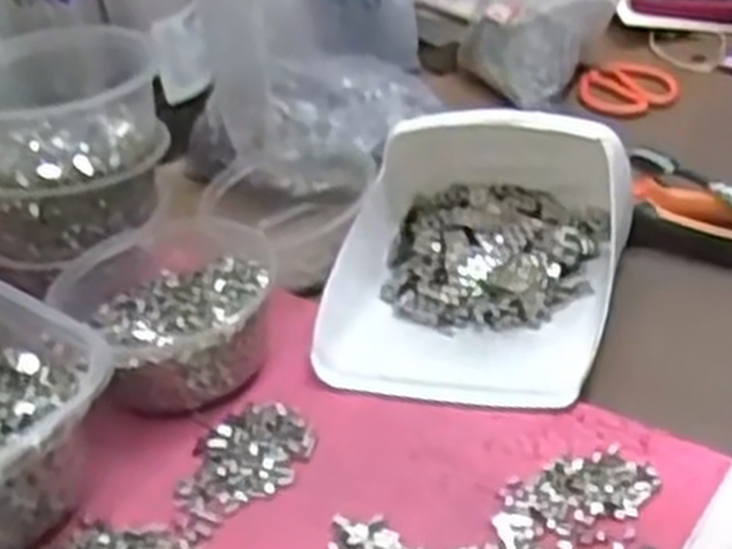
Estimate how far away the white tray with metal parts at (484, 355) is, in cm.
61.2
